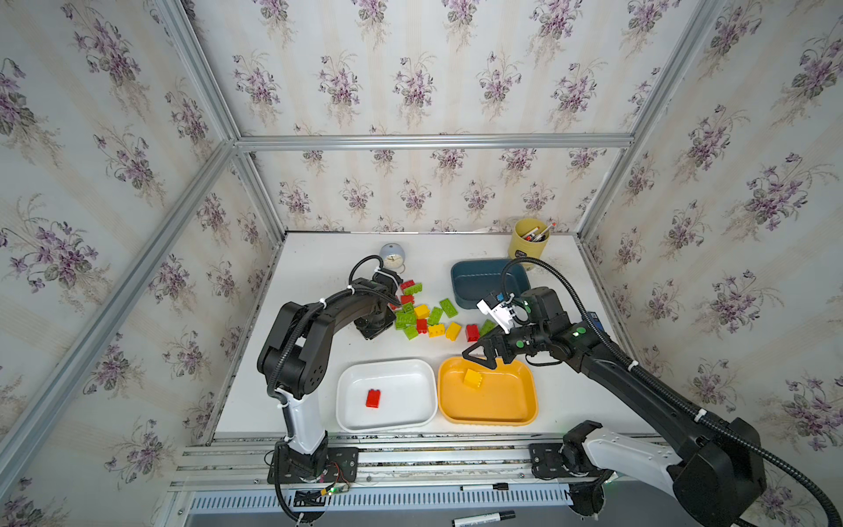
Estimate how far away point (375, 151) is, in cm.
106.2
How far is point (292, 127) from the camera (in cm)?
100.0
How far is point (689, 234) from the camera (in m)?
0.82
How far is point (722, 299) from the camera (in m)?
0.73
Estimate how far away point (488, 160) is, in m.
1.09
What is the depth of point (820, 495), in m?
0.35
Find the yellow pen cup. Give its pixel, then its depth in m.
(529, 236), 1.098 m
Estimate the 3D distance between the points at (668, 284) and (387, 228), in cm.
92.5
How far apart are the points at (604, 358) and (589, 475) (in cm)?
38.9
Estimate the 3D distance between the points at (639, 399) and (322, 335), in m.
0.49
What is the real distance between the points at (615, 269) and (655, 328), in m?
0.25
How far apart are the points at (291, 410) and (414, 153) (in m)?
0.84
